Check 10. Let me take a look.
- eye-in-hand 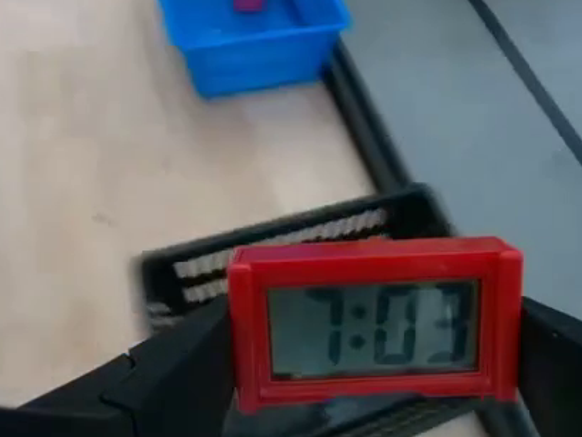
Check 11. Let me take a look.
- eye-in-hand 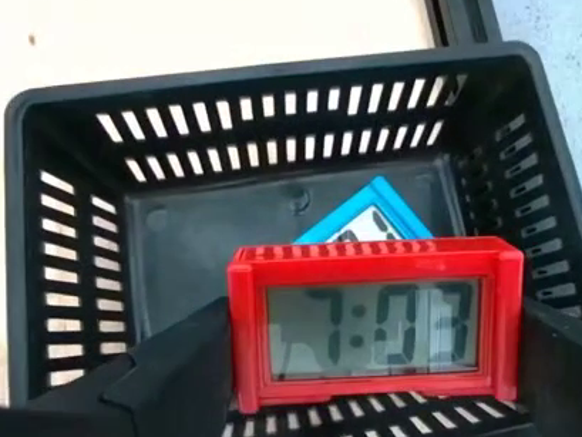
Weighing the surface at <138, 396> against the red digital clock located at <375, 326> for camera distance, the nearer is the surface at <138, 396>.
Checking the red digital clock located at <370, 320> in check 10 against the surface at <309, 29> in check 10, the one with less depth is the red digital clock located at <370, 320> in check 10.
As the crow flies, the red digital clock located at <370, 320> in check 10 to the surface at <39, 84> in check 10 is 27.6 centimetres.
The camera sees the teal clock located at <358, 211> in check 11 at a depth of 14.9 centimetres.
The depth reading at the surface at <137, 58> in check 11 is 16.9 centimetres.
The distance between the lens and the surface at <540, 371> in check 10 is 8.5 centimetres.
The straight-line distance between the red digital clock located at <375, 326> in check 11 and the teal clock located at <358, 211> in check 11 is 6.3 centimetres.
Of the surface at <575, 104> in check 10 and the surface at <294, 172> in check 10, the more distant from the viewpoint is the surface at <575, 104> in check 10.
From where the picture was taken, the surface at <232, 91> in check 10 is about 29.8 centimetres away.
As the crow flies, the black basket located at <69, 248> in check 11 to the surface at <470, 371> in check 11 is 10.6 centimetres.
